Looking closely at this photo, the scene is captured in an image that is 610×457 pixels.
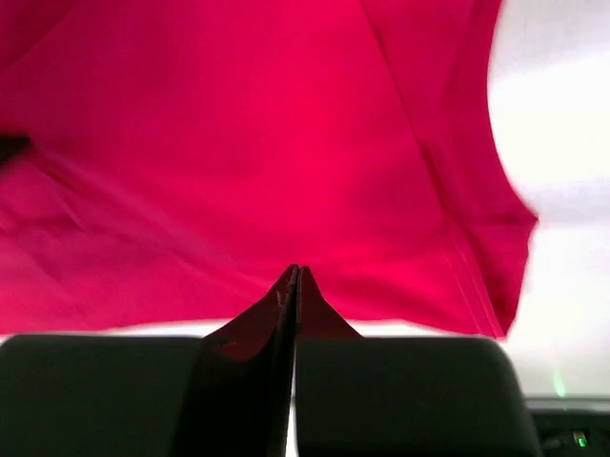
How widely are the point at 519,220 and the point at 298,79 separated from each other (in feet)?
0.43

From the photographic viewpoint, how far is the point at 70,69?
0.17m

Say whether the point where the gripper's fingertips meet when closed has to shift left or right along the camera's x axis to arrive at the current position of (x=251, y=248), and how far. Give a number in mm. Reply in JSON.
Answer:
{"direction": "left", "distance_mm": 31}

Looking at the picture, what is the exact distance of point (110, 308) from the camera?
289mm

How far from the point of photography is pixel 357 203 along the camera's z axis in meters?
0.20

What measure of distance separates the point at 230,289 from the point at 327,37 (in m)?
0.17

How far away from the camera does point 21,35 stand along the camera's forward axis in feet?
0.56

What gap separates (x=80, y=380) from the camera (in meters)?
0.03

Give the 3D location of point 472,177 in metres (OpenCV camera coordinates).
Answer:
(0.076, -0.023, 0.179)

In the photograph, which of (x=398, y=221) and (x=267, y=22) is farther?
(x=398, y=221)

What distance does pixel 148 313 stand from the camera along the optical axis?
286 millimetres

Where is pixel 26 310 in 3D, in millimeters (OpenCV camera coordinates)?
(-237, 70, 305)

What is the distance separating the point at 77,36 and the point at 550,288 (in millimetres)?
279

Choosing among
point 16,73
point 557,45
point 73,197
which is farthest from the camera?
point 73,197

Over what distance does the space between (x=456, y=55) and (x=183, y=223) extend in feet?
0.53

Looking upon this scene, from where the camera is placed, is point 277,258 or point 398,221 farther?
point 277,258

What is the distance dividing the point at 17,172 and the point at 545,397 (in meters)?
0.39

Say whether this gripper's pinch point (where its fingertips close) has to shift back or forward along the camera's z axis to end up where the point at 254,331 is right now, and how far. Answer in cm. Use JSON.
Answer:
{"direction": "back", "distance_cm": 6.5}

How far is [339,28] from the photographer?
0.486ft

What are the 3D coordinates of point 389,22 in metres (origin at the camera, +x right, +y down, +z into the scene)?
(0.029, -0.079, 0.143)

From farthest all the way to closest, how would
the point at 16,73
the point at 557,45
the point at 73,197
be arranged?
1. the point at 73,197
2. the point at 16,73
3. the point at 557,45

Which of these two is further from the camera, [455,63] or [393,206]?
[393,206]

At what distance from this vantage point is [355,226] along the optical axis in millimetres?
208

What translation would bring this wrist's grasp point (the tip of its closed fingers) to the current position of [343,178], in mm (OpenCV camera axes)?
(21, -43, 38)

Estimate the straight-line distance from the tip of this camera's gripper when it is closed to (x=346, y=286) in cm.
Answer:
8.8

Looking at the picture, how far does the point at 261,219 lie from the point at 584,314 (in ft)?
0.67

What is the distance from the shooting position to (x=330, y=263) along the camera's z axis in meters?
0.23
